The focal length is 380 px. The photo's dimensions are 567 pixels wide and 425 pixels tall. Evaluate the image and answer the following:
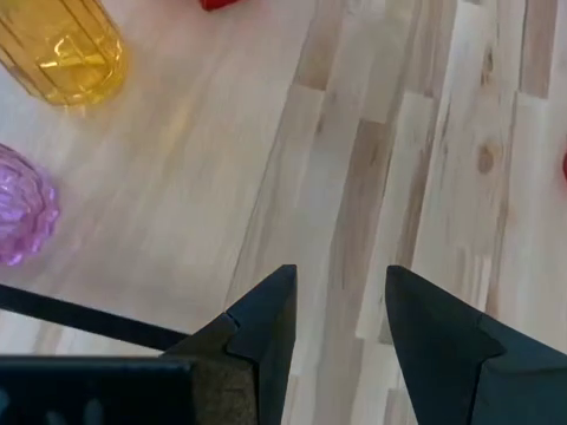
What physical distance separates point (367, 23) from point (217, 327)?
46.4 centimetres

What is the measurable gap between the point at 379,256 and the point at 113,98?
0.912 ft

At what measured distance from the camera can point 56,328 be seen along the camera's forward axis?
0.36 meters

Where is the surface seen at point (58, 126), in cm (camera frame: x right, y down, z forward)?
(-13.9, -5.3, 24.7)

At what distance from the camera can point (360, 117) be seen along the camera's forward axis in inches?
16.61

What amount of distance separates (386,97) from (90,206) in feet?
1.07

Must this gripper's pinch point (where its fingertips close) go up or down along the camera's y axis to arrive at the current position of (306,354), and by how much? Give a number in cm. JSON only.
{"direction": "down", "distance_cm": 11.8}

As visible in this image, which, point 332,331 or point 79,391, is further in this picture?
point 332,331

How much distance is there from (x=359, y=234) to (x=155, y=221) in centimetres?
22.3

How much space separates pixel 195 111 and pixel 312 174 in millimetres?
176

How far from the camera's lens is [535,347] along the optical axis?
0.194 ft

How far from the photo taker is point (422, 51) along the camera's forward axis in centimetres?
44.4

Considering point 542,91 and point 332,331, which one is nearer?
point 332,331

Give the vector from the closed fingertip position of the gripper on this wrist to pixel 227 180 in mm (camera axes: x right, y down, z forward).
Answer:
(-54, -41, 140)

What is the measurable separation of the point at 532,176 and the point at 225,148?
0.37m

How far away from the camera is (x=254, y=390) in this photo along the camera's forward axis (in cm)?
5.6

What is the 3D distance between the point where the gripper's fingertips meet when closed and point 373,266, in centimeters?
29.4

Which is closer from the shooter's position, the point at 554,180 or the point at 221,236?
the point at 221,236

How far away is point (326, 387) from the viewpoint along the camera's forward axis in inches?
14.34

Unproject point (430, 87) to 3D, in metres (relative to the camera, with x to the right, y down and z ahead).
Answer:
(0.172, -0.146, 0.435)

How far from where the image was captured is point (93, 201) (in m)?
0.24

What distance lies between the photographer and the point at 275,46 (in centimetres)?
26.9

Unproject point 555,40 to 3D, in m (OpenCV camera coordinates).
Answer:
(0.347, -0.220, 0.461)

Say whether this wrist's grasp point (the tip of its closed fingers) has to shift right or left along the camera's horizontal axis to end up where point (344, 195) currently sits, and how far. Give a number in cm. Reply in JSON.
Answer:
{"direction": "right", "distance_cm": 4.7}

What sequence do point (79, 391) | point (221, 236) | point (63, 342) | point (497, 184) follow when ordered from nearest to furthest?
point (79, 391)
point (221, 236)
point (63, 342)
point (497, 184)

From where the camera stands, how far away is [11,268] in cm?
22.9

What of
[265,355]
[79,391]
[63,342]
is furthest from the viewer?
[63,342]
